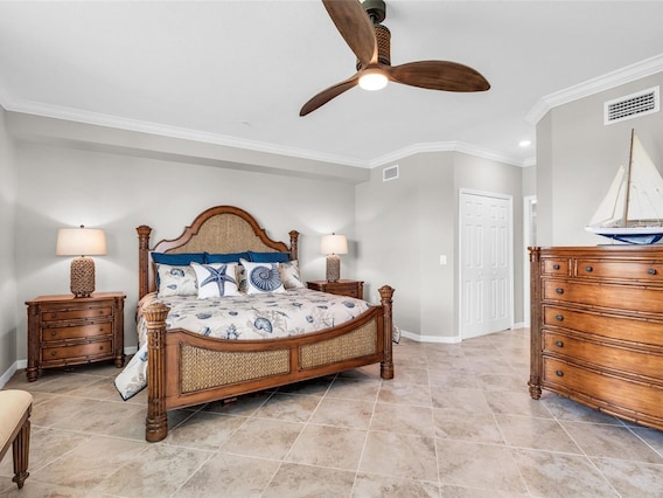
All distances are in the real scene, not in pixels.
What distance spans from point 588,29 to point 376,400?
119 inches

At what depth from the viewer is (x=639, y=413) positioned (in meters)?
2.14

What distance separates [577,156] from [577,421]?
2.19 m

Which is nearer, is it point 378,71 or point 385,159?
point 378,71

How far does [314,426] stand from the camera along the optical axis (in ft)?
7.97

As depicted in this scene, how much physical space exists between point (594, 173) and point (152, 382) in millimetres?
3780

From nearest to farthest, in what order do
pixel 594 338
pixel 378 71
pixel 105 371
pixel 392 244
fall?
1. pixel 378 71
2. pixel 594 338
3. pixel 105 371
4. pixel 392 244

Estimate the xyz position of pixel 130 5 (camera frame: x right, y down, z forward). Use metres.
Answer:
(-1.16, -1.41, 2.05)

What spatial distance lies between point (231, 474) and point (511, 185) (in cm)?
507

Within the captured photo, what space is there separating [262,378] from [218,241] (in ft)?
7.86

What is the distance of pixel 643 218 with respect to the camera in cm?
226

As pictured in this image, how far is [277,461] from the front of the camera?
6.69 ft

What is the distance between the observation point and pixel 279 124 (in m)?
3.88

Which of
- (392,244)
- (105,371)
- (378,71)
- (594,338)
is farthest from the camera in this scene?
(392,244)

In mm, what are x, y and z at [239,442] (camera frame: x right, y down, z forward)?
(-585, 1242, 2241)

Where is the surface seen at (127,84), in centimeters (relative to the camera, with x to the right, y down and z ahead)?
(-173, -139, 300)

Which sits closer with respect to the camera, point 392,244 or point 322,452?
point 322,452

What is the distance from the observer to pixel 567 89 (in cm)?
295

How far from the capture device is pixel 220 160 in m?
4.37

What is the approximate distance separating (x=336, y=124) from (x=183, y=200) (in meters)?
2.19

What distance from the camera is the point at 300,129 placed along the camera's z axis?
13.2ft

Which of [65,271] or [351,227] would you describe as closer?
[65,271]

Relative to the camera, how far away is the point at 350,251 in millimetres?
5691
